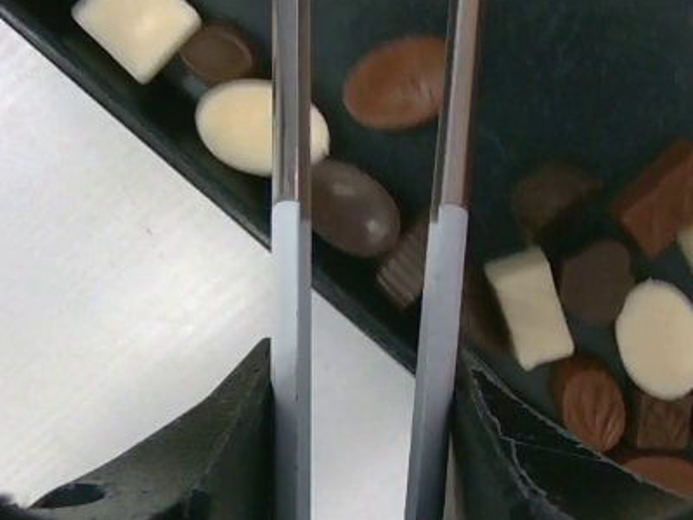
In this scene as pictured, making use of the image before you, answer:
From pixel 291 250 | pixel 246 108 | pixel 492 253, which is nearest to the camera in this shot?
pixel 291 250

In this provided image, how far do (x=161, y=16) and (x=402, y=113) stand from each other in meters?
0.08

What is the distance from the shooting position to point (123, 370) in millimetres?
268

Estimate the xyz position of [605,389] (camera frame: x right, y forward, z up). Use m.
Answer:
(0.088, 0.250, -0.044)

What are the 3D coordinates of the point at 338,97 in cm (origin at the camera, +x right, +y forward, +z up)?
(-0.2, 24.0, 5.2)

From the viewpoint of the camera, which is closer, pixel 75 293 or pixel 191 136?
pixel 191 136

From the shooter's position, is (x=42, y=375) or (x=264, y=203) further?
(x=42, y=375)

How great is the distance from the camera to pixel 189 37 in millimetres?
226

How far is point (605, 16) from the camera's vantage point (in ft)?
0.77

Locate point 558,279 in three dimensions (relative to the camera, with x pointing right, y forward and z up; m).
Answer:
(0.070, 0.244, -0.007)

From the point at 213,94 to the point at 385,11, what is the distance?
2.34 inches

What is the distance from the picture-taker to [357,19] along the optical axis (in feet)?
0.77

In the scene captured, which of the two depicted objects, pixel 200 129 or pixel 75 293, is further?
pixel 75 293

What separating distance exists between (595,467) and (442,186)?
4.8cm

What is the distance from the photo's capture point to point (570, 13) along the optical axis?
23.5 cm

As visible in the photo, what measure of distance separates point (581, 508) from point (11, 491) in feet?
0.87

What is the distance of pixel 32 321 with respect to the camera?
264 millimetres

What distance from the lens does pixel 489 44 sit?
0.24 m

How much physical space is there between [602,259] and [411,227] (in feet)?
0.20

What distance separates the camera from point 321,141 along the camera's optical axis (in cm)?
23.4

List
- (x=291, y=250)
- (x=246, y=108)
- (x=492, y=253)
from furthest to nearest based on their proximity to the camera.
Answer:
(x=492, y=253), (x=246, y=108), (x=291, y=250)

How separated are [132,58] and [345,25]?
0.07 metres

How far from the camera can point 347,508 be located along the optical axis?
0.28 meters
